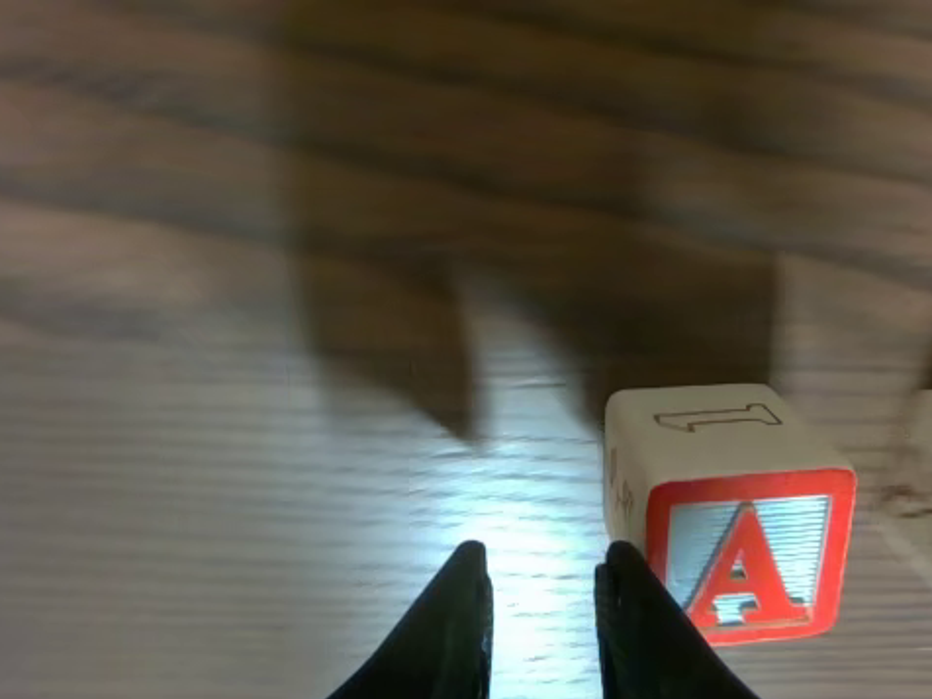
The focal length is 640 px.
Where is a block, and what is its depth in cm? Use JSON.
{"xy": [727, 486], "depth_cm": 8.6}
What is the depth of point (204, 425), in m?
0.11
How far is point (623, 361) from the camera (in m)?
0.11
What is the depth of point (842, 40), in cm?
9.6
